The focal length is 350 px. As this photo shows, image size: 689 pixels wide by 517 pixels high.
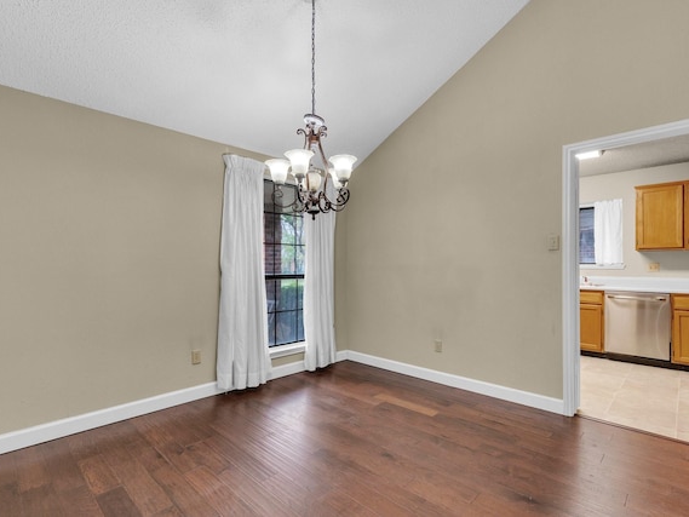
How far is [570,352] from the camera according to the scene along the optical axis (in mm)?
2813

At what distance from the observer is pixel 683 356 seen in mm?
4002

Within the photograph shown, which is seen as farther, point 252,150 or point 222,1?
point 252,150

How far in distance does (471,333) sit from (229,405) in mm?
2329

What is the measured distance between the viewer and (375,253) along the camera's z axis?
169 inches

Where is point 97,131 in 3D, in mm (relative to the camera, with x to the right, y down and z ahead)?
(-1904, -980, 2755)

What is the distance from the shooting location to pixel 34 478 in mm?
2085

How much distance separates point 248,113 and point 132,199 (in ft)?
4.09

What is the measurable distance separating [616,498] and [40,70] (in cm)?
430

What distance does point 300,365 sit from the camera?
13.4 feet

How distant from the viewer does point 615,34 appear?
2.62 m

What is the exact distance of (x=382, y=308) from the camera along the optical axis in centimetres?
422

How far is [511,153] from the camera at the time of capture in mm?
3141

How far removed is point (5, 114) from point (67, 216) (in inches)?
28.7

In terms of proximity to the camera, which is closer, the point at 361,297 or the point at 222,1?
the point at 222,1

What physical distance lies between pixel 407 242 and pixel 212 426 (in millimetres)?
2571

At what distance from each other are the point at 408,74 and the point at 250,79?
1.49m

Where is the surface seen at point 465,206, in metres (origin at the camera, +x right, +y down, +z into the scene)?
(1.19, -0.51, 3.45)

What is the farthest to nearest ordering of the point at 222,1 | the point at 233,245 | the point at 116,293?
1. the point at 233,245
2. the point at 116,293
3. the point at 222,1

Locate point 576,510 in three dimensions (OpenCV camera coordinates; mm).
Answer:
(1162, 1259, 1746)

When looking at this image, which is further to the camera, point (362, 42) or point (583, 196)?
point (583, 196)

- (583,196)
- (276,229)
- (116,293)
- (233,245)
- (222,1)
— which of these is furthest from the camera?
(583,196)

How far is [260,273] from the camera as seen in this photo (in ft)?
11.8
